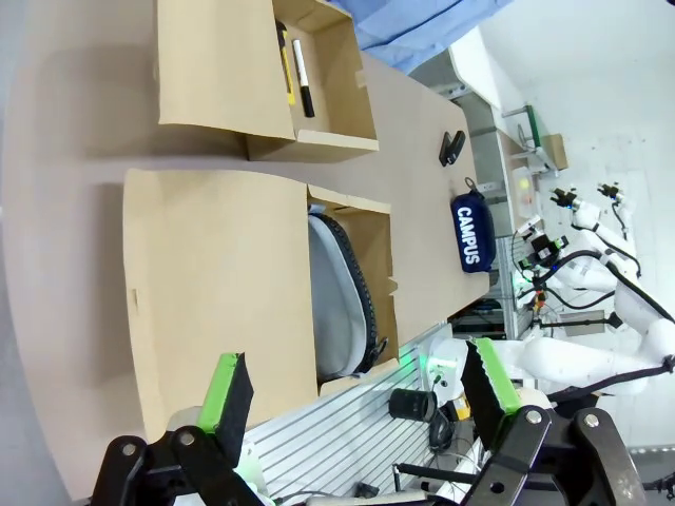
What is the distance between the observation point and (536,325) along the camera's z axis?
2.20 metres

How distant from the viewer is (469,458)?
1.04 m

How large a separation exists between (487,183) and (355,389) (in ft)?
5.05

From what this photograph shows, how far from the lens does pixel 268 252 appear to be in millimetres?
380

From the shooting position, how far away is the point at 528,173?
86.05 inches

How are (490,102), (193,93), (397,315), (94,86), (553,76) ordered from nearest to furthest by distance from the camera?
1. (193,93)
2. (94,86)
3. (397,315)
4. (490,102)
5. (553,76)

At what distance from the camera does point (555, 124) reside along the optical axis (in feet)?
8.38

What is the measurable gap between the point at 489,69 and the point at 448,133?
1.05m

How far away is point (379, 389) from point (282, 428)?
317mm

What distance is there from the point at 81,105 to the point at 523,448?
42.9 cm

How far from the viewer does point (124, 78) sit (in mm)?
340

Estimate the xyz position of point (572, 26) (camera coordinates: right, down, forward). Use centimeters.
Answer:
(152.0, -150.2, 181.3)

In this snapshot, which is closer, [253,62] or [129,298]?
[129,298]

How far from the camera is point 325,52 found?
58.1cm

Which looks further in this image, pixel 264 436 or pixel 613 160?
pixel 613 160

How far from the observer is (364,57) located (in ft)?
2.35

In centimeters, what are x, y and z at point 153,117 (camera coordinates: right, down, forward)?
(-20.3, -15.6, 36.9)

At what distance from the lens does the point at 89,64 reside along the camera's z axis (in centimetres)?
30.6

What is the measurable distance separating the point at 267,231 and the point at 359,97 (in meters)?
0.30

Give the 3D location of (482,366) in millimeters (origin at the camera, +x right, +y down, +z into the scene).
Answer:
(48, 36, 117)

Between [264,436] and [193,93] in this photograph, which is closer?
[193,93]

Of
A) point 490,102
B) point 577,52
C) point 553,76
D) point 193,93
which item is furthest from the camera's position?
point 553,76

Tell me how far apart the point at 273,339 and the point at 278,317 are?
0.077ft
